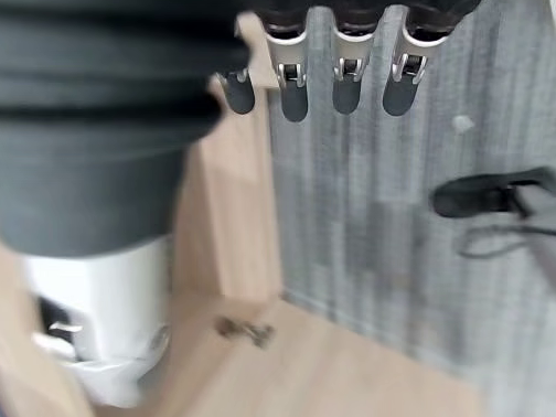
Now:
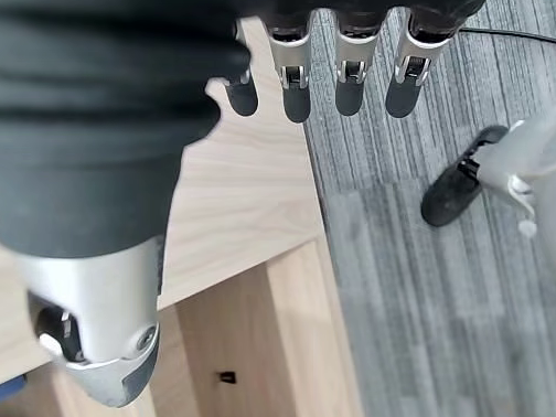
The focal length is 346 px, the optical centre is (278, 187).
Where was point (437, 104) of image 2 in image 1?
out of view
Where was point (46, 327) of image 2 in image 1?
on the gripper
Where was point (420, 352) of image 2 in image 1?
[339, 228]
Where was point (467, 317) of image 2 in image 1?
[386, 201]
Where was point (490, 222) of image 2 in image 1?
[431, 113]
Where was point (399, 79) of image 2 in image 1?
on the gripper
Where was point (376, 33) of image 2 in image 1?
on the gripper
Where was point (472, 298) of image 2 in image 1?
[395, 185]
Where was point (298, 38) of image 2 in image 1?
on the gripper
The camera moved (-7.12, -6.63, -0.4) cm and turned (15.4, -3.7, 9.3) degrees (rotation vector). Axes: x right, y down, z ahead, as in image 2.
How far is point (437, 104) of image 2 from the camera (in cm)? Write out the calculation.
In image 1: out of view, so can't triangulate
Estimated depth ≈ 57.0 cm
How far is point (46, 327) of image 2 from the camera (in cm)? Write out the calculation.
In image 1: it moves with the camera, so can't triangulate
Estimated depth ≈ 6.4 cm
